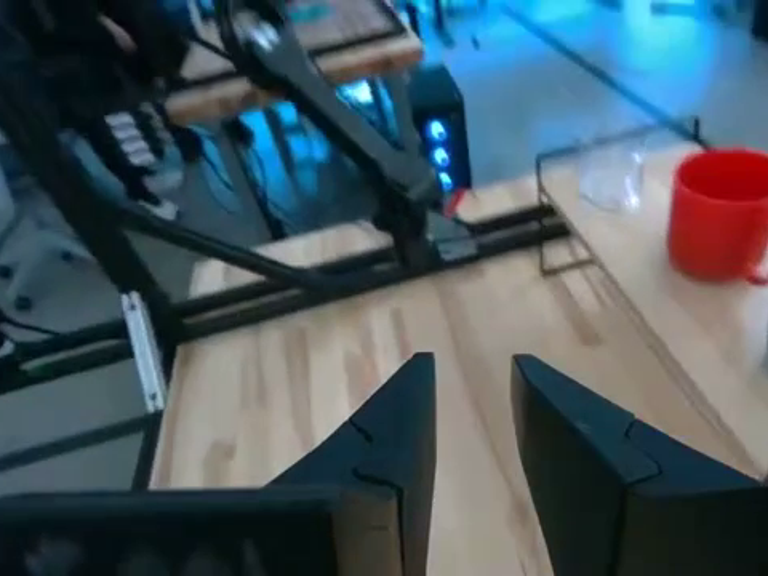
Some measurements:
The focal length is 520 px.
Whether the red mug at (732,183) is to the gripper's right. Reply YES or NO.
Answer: YES.
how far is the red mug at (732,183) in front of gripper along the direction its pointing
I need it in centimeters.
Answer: 35
